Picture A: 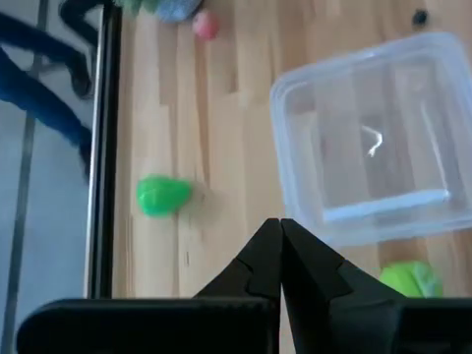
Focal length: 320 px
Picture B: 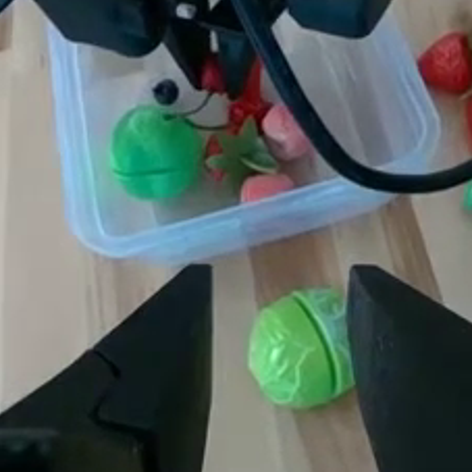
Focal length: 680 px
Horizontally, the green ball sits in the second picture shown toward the left.
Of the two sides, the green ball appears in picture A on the left.
